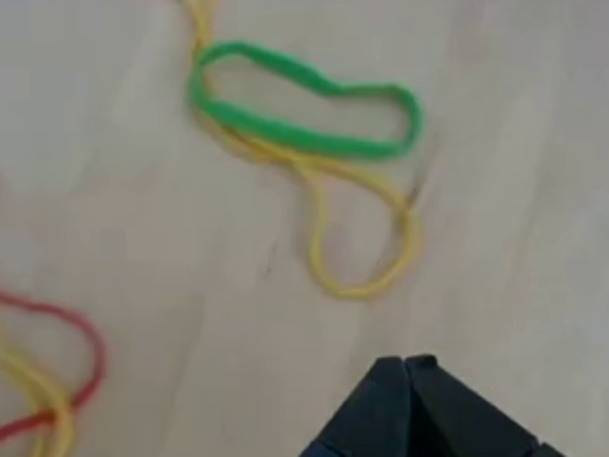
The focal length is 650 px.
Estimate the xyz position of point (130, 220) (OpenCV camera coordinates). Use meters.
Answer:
(-0.050, -0.002, 0.190)

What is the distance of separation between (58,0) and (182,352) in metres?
0.109

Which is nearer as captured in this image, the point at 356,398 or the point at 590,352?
the point at 356,398

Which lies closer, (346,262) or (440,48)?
(346,262)

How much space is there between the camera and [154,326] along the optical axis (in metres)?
0.186

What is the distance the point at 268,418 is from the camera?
7.43 inches

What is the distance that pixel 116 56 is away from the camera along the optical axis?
19.7 cm

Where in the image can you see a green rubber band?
(302, 100)

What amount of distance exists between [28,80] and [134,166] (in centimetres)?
3.8

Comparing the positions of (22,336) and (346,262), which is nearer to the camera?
(22,336)

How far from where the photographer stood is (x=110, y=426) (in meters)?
0.178

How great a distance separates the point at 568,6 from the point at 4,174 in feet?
0.656

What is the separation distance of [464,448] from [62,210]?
0.483ft

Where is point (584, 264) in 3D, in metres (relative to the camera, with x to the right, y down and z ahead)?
(0.098, 0.013, 0.223)

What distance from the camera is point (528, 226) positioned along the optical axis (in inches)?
8.66

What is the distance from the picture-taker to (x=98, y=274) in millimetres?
185

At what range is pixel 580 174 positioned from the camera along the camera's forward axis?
0.750 ft

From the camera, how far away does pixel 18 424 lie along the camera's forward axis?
0.568ft
